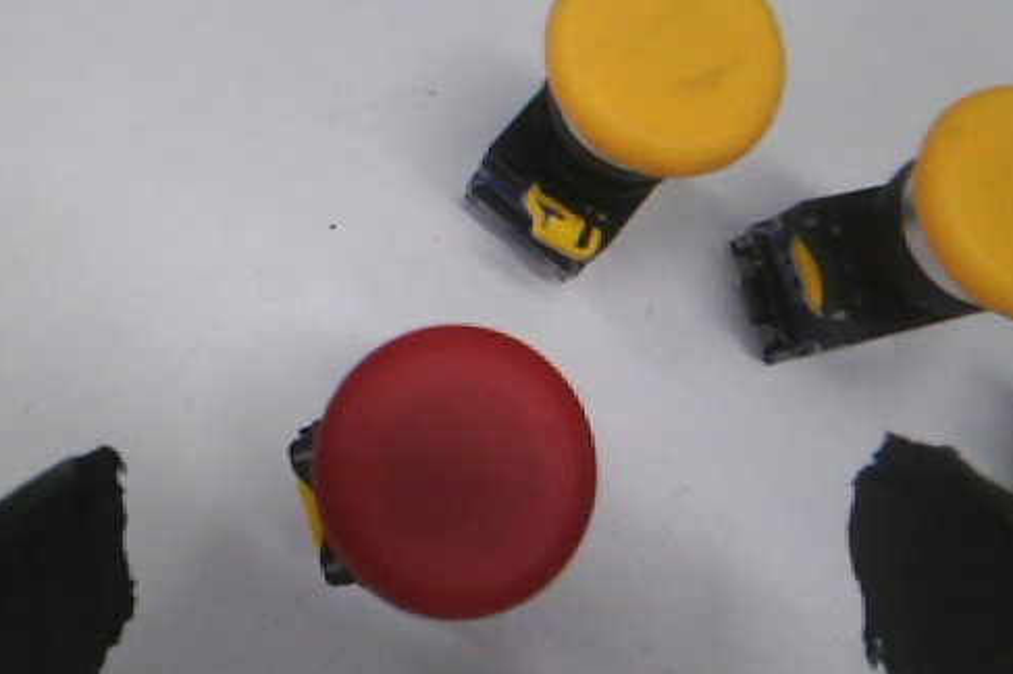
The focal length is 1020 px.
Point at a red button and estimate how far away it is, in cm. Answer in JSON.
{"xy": [456, 456], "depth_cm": 13.5}
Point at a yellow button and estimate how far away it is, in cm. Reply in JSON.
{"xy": [664, 40], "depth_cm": 15.6}
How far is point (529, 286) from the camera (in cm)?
22.1
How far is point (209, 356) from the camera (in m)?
0.205
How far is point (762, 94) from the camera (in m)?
0.157
